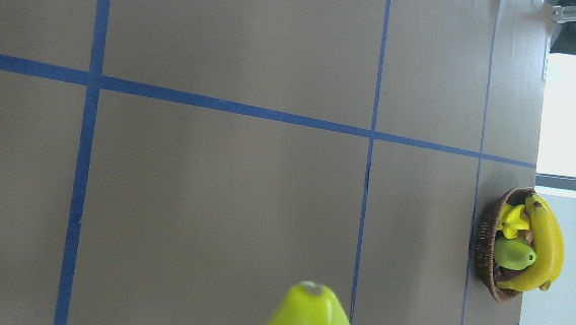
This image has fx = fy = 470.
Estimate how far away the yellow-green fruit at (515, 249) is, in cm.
92.4
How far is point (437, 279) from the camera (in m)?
0.804
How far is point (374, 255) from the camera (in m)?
0.648
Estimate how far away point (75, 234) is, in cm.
34.4
